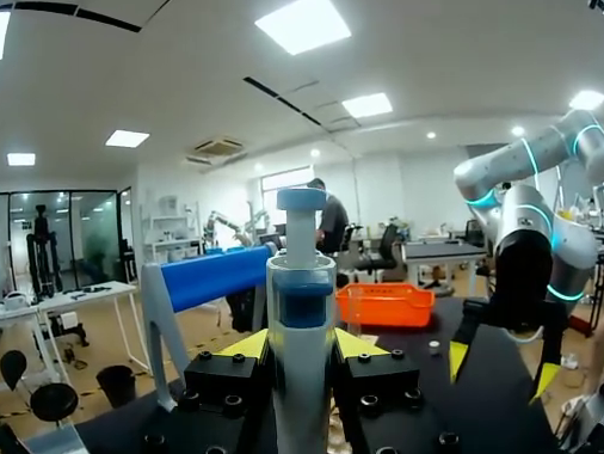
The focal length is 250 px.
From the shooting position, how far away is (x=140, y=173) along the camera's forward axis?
13.710ft

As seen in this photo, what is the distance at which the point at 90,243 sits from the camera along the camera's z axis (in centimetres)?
416.4

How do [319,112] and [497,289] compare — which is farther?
[319,112]

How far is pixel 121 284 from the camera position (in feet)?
5.068

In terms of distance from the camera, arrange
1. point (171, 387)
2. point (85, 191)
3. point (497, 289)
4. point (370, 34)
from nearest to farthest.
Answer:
point (497, 289), point (171, 387), point (370, 34), point (85, 191)

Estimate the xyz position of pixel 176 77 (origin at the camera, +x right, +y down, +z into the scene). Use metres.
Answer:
(-1.256, -1.525, 1.997)

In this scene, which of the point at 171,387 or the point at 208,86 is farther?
the point at 208,86

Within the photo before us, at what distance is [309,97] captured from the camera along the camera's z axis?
113.71 inches

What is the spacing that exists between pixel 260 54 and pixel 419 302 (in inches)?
91.33

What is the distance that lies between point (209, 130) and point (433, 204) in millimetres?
4518

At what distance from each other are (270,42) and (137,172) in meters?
3.859

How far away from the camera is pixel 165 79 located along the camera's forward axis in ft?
6.501

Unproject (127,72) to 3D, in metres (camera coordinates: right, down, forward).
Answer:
(-1.650, -1.497, 1.641)

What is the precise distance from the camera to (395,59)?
2047mm

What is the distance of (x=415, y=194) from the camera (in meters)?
5.006

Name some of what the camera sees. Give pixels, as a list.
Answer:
- pipette (300, 338)

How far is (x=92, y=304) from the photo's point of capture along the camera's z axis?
128.31 inches

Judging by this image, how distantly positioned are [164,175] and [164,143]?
118.1 cm
